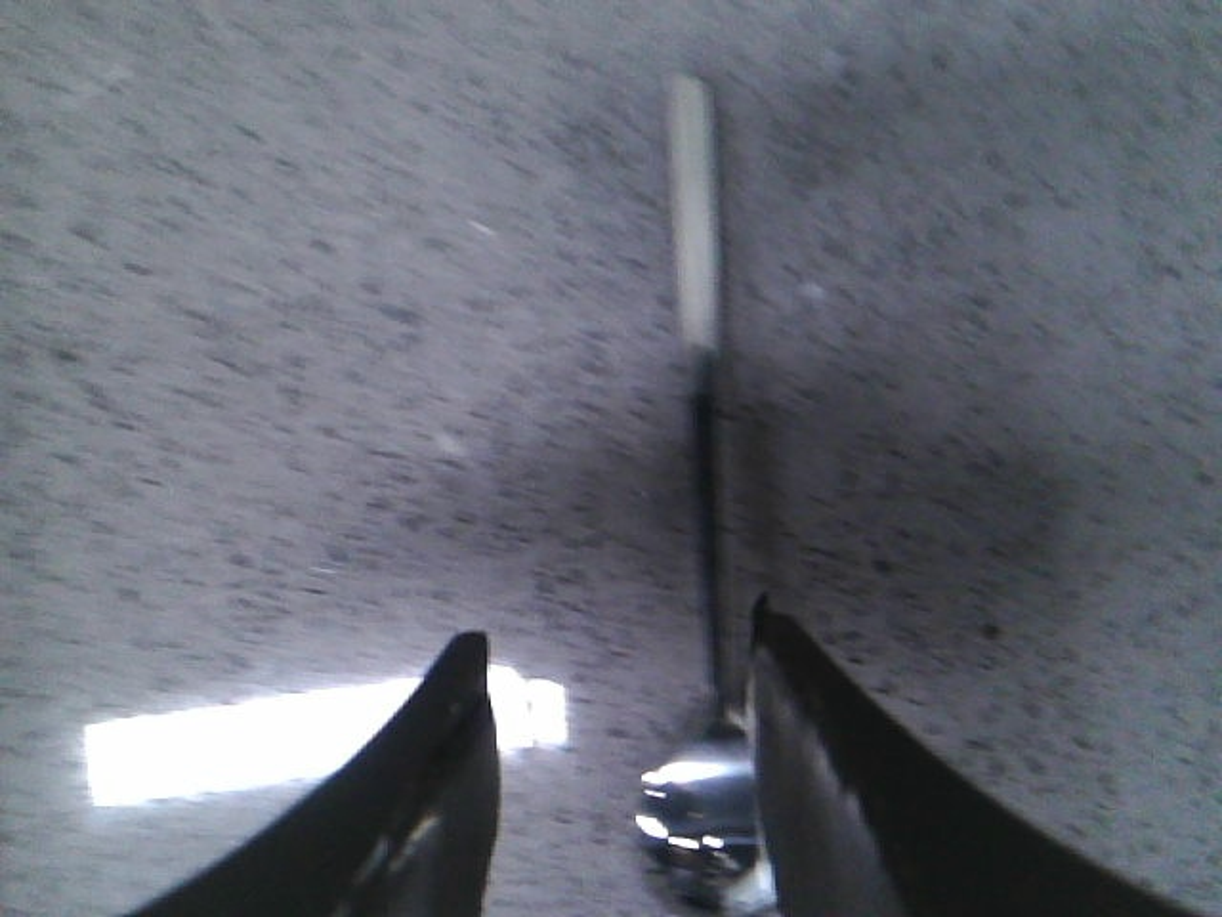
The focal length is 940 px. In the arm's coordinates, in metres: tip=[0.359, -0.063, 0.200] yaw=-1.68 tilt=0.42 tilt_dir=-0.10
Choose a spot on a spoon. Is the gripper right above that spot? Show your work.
Spoon: at (697, 801)
Going straight down, the gripper lands at: (627, 607)
Error right in the picture ≈ 0.014 m
Error up in the picture ≈ -0.042 m
Picture right, in the arm's axes = (cos(yaw), sin(yaw)) = (cos(-1.68), sin(-1.68)) = (-0.109, -0.994)
Picture up, in the arm's axes = (-sin(yaw), cos(yaw)) = (0.994, -0.109)
Move = error right · picture right + error up · picture up = 0.014 · (-0.109, -0.994) + (-0.042) · (0.994, -0.109) = (-0.043, -0.009) m
Goal = tip + move = (0.359, -0.063) + (-0.043, -0.009) = (0.316, -0.072) m
Distance to move = √((-0.043)² + (-0.009)²) = 0.044 m
Lined up (within 0.02 m)? 0.044 ≥ 0.02, so no
